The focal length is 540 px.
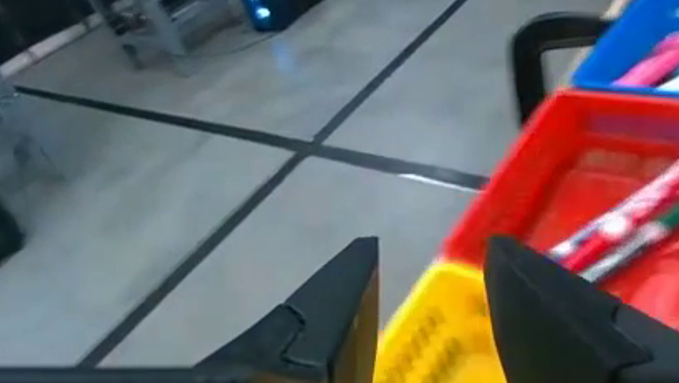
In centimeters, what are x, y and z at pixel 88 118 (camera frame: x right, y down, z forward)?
(-146.3, -43.1, 326.0)

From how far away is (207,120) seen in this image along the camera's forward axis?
270.7cm

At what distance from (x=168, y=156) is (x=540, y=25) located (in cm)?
230.6

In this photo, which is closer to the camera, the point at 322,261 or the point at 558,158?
the point at 558,158

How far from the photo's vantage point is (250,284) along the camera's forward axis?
1677 mm

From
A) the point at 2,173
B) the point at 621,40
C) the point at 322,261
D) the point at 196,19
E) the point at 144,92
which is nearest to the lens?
the point at 621,40

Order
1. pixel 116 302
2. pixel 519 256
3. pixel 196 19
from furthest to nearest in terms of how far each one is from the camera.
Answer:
pixel 196 19
pixel 116 302
pixel 519 256

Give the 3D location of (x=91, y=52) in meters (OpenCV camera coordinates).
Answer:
(-1.941, -1.101, 4.353)

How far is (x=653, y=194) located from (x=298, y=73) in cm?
260.9

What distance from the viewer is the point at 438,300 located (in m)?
0.256

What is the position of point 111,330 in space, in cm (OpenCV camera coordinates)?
(-69.5, 42.6, 173.1)

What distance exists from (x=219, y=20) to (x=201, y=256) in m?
2.496

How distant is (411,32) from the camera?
271.8cm

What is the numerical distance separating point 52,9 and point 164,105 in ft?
6.328

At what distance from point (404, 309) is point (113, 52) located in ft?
14.536

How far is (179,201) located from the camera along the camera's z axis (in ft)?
7.202

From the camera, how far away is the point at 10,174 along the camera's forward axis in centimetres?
295.1

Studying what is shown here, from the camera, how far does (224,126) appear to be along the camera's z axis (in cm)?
257.7

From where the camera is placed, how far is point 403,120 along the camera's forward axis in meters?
2.106

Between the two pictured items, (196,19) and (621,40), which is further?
(196,19)

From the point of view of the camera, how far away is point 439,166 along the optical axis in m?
1.803

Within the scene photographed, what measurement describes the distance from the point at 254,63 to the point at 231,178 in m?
1.121
